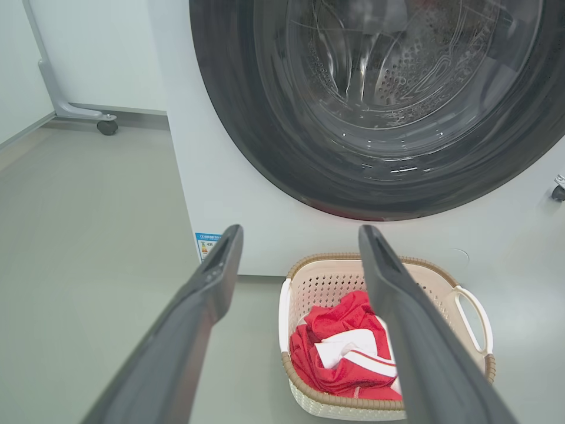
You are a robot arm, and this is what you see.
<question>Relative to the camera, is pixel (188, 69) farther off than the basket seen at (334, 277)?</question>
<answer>no</answer>
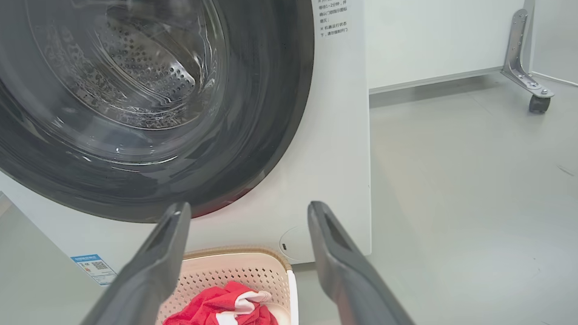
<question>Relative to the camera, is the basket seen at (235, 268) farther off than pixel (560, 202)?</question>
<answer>no</answer>
